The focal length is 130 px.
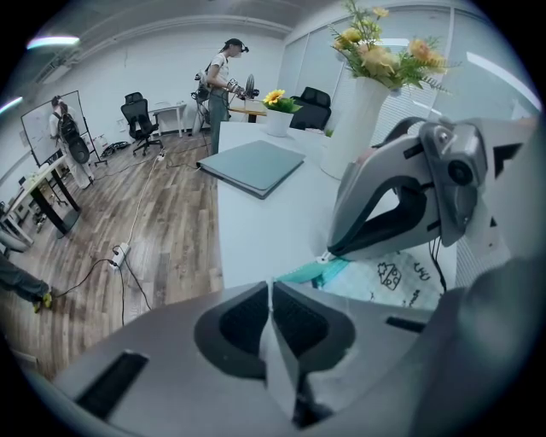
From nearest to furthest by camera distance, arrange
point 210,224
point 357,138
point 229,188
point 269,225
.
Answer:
point 269,225, point 229,188, point 357,138, point 210,224

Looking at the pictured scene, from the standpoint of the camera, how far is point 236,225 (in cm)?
14.2

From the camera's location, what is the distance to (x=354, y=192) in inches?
3.23

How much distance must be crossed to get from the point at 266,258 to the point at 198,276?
83.1cm

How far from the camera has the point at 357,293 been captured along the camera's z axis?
9.1cm

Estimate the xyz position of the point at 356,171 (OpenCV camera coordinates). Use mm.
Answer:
(59, -32, 79)

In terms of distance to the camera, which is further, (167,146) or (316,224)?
(167,146)

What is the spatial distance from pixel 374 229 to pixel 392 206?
28.8cm

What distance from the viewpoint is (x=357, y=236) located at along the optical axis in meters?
0.10

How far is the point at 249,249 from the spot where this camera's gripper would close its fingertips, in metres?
0.04

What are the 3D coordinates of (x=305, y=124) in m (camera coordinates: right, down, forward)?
(0.383, -1.071, 1.263)

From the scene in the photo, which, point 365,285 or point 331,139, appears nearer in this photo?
point 365,285

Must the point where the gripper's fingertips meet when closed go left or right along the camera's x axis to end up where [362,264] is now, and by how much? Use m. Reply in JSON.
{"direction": "right", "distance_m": 0.081}

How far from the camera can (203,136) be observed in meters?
2.43

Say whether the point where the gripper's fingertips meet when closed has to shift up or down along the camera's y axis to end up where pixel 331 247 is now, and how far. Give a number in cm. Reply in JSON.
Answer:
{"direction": "up", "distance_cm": 2.6}

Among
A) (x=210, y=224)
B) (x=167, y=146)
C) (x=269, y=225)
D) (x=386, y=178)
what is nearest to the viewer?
(x=386, y=178)

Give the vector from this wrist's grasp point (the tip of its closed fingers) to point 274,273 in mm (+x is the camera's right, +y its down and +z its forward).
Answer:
(-6, -1, 4)

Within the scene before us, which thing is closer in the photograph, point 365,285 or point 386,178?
point 386,178

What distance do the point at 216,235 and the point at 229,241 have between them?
3.007 ft

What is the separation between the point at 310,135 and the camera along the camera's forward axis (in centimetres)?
64.0

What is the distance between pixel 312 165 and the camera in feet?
1.04

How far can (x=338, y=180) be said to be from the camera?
284mm

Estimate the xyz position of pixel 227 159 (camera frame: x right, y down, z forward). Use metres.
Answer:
(-0.082, -0.107, 0.216)

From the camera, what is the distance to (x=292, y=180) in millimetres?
237

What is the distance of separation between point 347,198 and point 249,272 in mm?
102

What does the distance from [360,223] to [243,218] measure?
12.1 centimetres

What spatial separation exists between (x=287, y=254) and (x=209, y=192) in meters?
1.34
